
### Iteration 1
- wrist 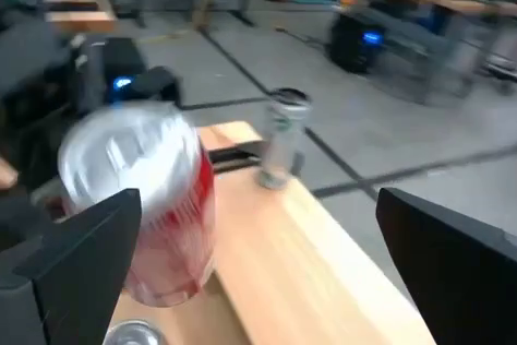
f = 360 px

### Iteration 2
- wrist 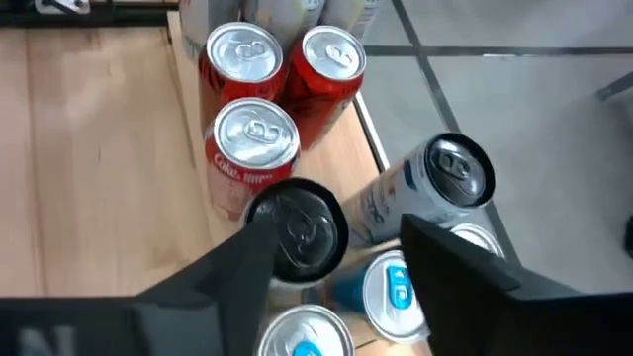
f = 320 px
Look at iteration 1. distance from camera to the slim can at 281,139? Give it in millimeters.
515 millimetres
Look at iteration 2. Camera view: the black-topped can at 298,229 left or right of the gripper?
Left
